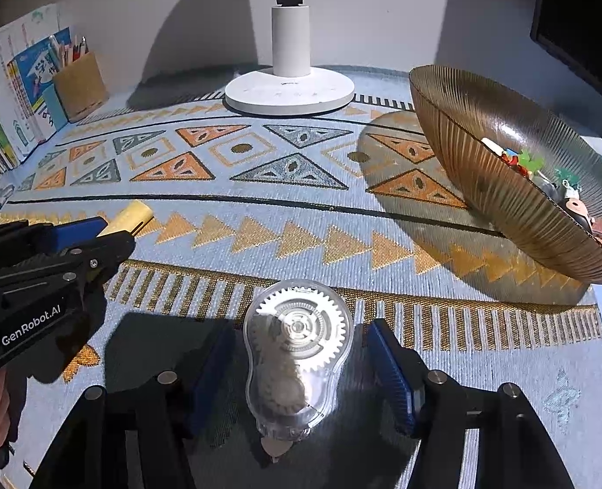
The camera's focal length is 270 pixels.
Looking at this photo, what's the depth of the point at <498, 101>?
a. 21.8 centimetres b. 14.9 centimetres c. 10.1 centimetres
a
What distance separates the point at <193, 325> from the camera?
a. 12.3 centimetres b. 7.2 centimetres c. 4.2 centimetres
a
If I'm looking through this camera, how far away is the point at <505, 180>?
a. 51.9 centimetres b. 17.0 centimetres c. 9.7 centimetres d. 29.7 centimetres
c
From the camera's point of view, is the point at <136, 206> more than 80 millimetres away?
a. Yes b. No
a
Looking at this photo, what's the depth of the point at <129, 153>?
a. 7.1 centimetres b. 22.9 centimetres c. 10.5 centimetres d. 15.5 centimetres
b
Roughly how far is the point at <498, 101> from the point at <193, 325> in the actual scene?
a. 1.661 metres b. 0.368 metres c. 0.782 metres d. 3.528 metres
b
